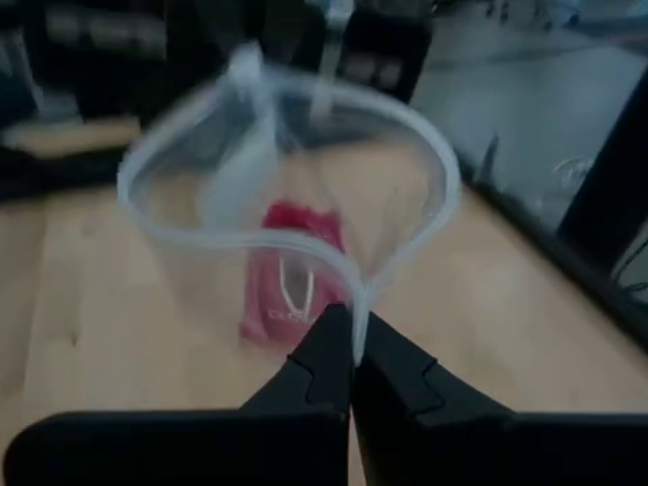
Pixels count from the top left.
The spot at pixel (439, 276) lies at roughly 46.4 cm from the camera.
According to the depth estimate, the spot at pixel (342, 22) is 21.9 cm from the camera.
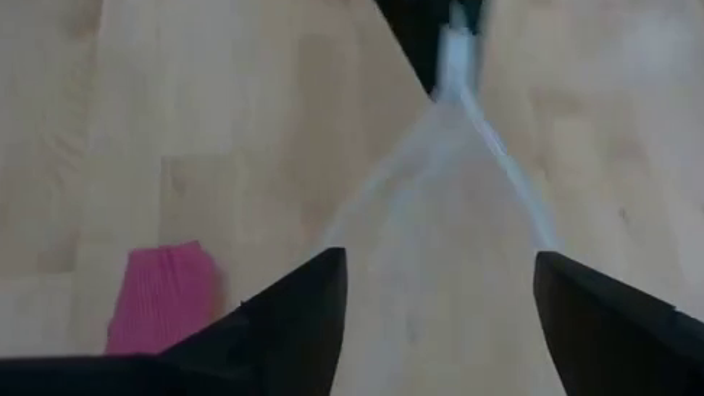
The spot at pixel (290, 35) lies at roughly 34.1 cm from the camera.
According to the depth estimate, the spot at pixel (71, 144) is 30.1 cm from the camera.
